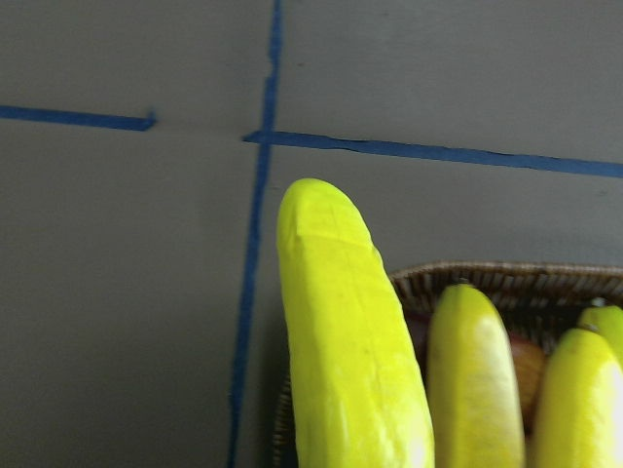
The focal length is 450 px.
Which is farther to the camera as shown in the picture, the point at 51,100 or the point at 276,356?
the point at 51,100

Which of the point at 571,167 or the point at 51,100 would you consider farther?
the point at 51,100

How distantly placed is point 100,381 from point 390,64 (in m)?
0.320

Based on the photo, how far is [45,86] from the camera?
35.3cm

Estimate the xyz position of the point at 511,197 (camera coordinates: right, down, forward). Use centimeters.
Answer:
(14.3, -2.5, 32.3)

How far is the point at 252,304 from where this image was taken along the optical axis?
0.330m

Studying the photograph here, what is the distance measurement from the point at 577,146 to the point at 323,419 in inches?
11.41

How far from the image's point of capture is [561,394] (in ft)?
0.753

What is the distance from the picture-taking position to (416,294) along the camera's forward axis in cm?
29.3

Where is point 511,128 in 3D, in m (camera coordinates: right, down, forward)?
(0.144, -0.076, 0.326)

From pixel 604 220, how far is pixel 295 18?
0.886ft

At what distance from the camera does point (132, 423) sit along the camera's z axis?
0.331 m

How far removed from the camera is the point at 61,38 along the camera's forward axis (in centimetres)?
35.5

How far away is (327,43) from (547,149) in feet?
0.587

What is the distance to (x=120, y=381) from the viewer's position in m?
0.334

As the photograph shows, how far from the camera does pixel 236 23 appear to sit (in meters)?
0.346

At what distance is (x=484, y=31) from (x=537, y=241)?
0.521 ft

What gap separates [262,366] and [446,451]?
152 millimetres

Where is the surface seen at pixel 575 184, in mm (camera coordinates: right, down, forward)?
(188, -34, 321)

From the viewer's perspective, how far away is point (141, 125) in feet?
1.134
